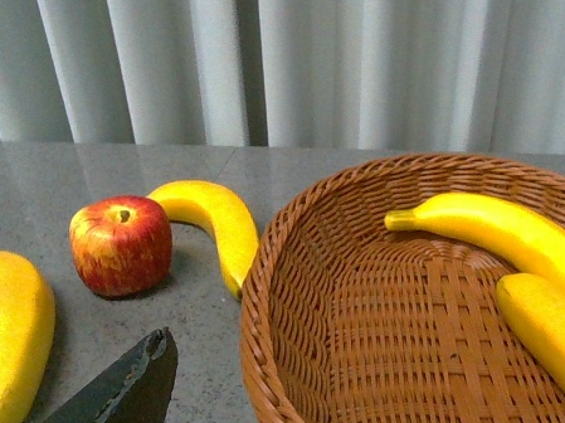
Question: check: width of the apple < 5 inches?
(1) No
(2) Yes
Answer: 2

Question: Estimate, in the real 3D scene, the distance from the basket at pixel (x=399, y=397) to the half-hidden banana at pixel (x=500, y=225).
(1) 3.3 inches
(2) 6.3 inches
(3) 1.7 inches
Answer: 2

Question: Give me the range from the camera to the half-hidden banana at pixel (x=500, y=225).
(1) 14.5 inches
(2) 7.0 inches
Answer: 1

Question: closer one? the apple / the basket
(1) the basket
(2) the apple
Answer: 1

